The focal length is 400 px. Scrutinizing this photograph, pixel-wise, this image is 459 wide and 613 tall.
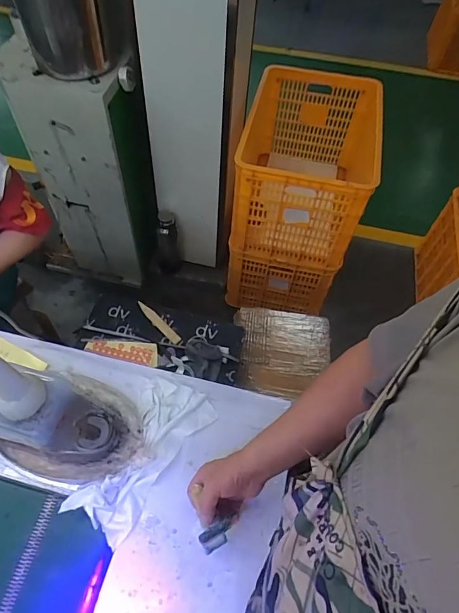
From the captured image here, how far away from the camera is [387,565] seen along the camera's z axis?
9.61 inches

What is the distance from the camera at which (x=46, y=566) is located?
2.114 feet

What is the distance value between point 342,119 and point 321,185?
0.639 m

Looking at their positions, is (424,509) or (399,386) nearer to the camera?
(424,509)

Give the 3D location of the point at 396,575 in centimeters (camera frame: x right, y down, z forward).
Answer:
(9.6, 15.5, 23.6)

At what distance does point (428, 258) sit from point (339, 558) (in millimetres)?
1934

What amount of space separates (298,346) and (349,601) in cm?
81.0

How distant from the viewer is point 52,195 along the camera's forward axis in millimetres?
1539

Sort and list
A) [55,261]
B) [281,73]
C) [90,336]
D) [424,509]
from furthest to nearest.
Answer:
1. [55,261]
2. [281,73]
3. [90,336]
4. [424,509]

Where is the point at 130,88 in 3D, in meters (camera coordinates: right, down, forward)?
(-0.314, -0.687, 1.267)

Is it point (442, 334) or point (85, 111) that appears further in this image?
point (85, 111)

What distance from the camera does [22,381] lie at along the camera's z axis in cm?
56.0

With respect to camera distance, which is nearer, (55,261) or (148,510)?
(148,510)

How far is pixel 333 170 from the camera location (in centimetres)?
192.1

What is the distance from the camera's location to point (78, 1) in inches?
42.16

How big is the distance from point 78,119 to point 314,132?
101.8 centimetres

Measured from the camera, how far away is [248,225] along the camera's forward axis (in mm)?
1458

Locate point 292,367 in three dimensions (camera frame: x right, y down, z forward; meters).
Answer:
(0.159, 0.156, 1.035)

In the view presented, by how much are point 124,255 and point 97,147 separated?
1.891ft

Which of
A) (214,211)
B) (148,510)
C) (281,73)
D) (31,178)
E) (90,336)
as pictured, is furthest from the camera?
(31,178)

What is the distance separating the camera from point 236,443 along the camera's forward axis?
0.733 metres

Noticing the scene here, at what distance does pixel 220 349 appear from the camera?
94.1cm

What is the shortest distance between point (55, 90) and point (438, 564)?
1368mm
